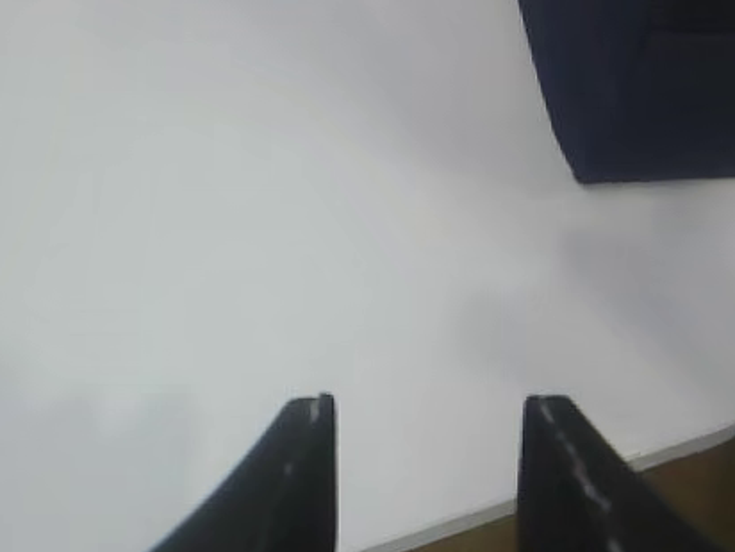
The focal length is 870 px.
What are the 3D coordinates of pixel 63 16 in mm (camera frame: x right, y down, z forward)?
(-185, -158, 540)

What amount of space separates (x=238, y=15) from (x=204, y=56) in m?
0.04

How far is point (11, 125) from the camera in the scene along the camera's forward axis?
1.610 feet

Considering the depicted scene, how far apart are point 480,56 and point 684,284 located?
0.18 meters

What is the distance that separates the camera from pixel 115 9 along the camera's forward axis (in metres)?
0.54

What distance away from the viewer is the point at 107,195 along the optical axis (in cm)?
45.5

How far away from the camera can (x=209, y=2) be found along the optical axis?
53.4 cm

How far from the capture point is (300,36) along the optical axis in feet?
1.67

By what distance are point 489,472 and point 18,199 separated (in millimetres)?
276

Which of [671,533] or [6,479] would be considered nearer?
[671,533]

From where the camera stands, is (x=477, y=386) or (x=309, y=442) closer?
(x=309, y=442)

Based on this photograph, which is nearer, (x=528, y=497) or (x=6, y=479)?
(x=528, y=497)

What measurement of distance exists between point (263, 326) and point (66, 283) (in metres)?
0.10

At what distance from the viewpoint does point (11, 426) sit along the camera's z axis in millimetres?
386

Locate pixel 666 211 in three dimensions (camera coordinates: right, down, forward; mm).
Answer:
(142, -30, 410)

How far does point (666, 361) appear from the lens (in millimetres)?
369

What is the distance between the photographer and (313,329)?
397 millimetres

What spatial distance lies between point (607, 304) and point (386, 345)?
100mm

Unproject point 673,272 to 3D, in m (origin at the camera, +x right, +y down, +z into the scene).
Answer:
(0.139, -0.002, 0.392)

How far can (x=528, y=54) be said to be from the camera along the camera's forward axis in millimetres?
479
